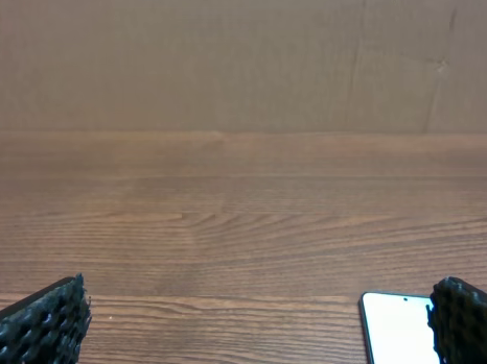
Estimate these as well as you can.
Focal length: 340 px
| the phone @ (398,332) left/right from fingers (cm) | right by 12 |
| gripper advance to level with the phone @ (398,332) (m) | 0.11 |
